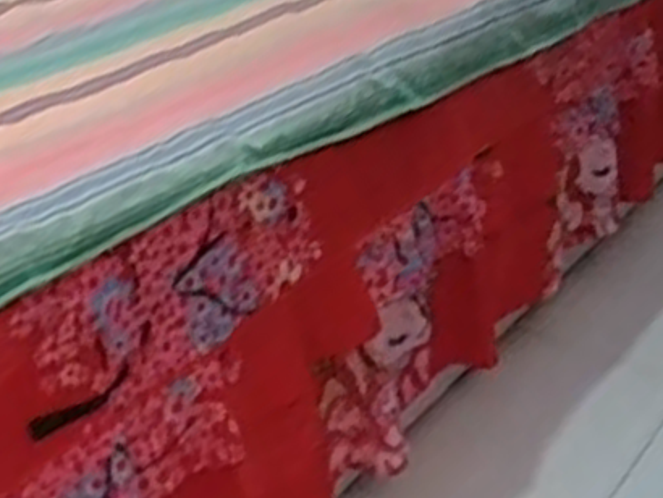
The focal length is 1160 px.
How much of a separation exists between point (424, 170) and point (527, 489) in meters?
0.365

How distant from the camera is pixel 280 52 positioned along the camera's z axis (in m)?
1.116

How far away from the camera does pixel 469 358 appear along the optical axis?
1.343 m

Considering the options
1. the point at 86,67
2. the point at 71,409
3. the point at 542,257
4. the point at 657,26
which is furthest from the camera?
the point at 657,26

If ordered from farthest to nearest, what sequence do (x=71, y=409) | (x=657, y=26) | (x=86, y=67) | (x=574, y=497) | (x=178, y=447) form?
1. (x=657, y=26)
2. (x=574, y=497)
3. (x=86, y=67)
4. (x=178, y=447)
5. (x=71, y=409)

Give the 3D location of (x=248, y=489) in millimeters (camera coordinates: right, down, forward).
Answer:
(-72, 209, 1031)

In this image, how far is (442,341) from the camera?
135.5cm

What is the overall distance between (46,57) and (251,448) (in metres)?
0.426

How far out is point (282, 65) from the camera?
108.7 cm

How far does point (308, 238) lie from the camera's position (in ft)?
3.451

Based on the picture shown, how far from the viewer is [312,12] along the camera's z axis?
48.47 inches

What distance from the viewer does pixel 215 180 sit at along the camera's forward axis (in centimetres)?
96.4

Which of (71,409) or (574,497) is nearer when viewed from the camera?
(71,409)

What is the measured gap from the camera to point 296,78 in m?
1.055

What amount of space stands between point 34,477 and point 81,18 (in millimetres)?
535

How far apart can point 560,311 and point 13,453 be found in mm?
859

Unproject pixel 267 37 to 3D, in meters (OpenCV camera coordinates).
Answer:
(-0.063, -0.208, 1.144)

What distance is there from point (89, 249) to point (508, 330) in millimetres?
676

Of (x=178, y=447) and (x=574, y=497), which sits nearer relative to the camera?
(x=178, y=447)

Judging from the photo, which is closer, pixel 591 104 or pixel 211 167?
pixel 211 167

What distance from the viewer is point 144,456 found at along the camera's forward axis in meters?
0.951

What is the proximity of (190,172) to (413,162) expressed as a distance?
0.389 metres

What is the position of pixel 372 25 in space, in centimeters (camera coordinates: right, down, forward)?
(4.4, -23.7, 121.9)
